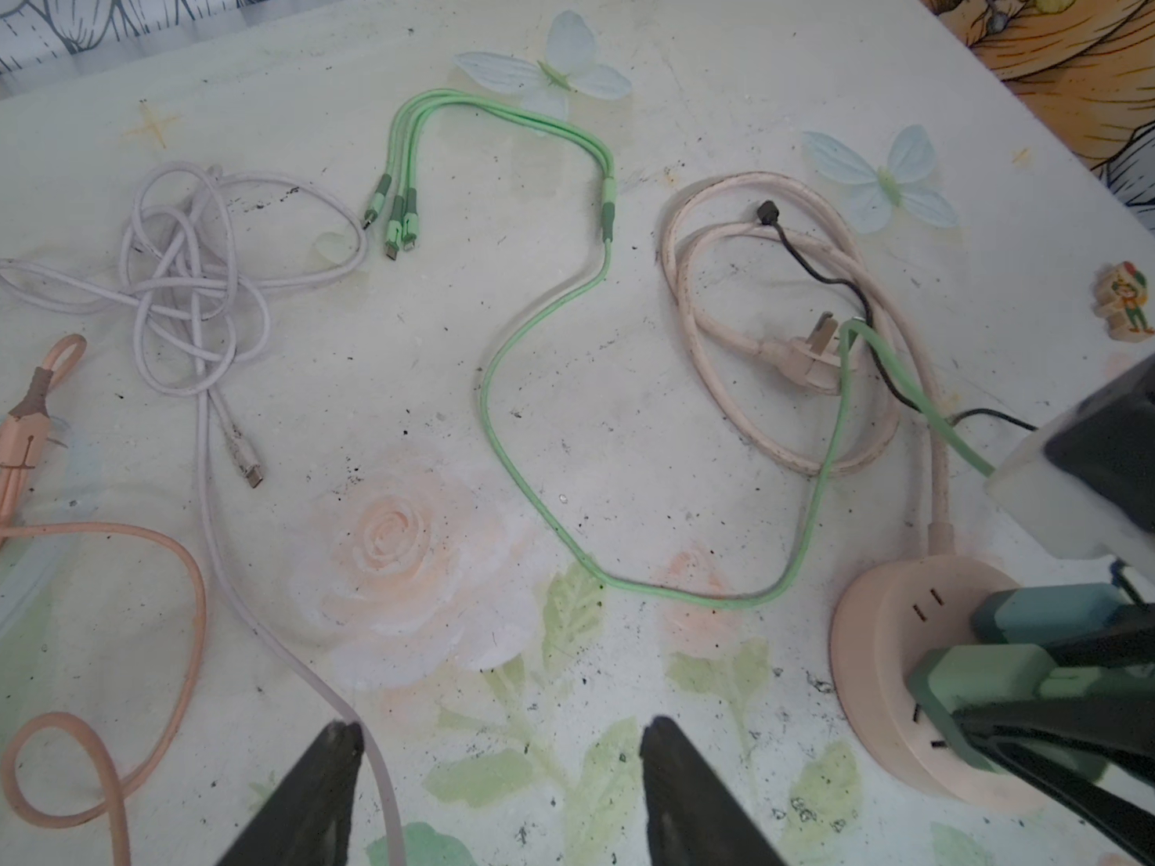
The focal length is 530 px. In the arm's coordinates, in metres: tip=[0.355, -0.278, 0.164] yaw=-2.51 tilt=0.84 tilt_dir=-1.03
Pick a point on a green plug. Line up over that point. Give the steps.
Green plug: at (981, 676)
Going straight down, the gripper lands at: (462, 707)
Gap right in the picture: about 0.197 m
Gap up in the picture: about 0.010 m
Picture right, in the arm's axes = (cos(yaw), sin(yaw)) = (cos(-2.51), sin(-2.51)) = (-0.807, -0.590)
Picture up, in the arm's axes = (-sin(yaw), cos(yaw)) = (0.590, -0.807)
Move = gap right * picture right + gap up * picture up = 0.197 * (-0.807, -0.590) + 0.010 * (0.590, -0.807) = (-0.153, -0.124) m
Goal = tip + move = (0.355, -0.278) + (-0.153, -0.124) = (0.202, -0.402) m
Length of the move = sqrt((-0.153)^2 + (-0.124)^2) = 0.197 m
Lined up to begin with (within 0.02 m)? 0.197 >= 0.02, so no
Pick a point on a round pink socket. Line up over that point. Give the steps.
Round pink socket: at (883, 619)
Going straight down, the gripper lands at: (462, 707)
Gap right in the picture: about 0.190 m
Gap up in the picture: about 0.032 m
Picture right, in the arm's axes = (cos(yaw), sin(yaw)) = (cos(-2.51), sin(-2.51)) = (-0.807, -0.590)
Picture up, in the arm's axes = (-sin(yaw), cos(yaw)) = (0.590, -0.807)
Move = gap right * picture right + gap up * picture up = 0.190 * (-0.807, -0.590) + 0.032 * (0.590, -0.807) = (-0.134, -0.138) m
Goal = tip + move = (0.355, -0.278) + (-0.134, -0.138) = (0.221, -0.416) m
Length of the move = sqrt((-0.134)^2 + (-0.138)^2) = 0.192 m
Lined up to begin with (within 0.02 m)? 0.192 >= 0.02, so no
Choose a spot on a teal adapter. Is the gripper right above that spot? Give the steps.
Teal adapter: at (1046, 613)
Going straight down, the gripper lands at: (462, 707)
Gap right in the picture: about 0.231 m
Gap up in the picture: about 0.031 m
Picture right, in the arm's axes = (cos(yaw), sin(yaw)) = (cos(-2.51), sin(-2.51)) = (-0.807, -0.590)
Picture up, in the arm's axes = (-sin(yaw), cos(yaw)) = (0.590, -0.807)
Move = gap right * picture right + gap up * picture up = 0.231 * (-0.807, -0.590) + 0.031 * (0.590, -0.807) = (-0.168, -0.161) m
Goal = tip + move = (0.355, -0.278) + (-0.168, -0.161) = (0.187, -0.439) m
Length of the move = sqrt((-0.168)^2 + (-0.161)^2) = 0.233 m
Lined up (within 0.02 m)? 0.233 >= 0.02, so no
